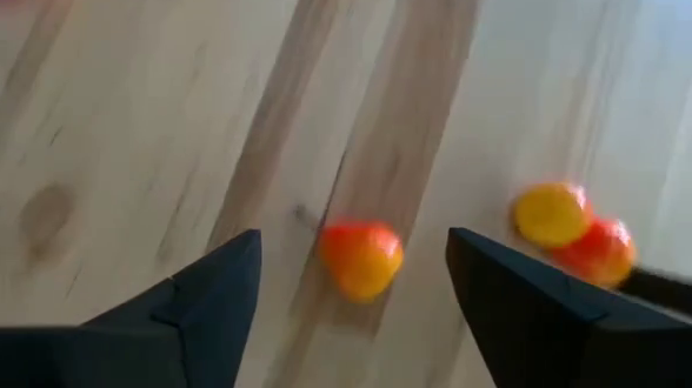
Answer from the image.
Prompt: How do I reposition the tool tip sideways and up or down so it's aimed at the orange-red fruit near (598,258)?
A: 12cm left, 4cm down
B: 12cm left, 4cm up
C: 12cm right, 4cm down
D: 12cm right, 4cm up
Response: C

Prompt: Report the distance the orange-red fruit near (598,258) lies ahead of the fingertips along the gripper's heading.
A: 8cm
B: 5cm
Response: B

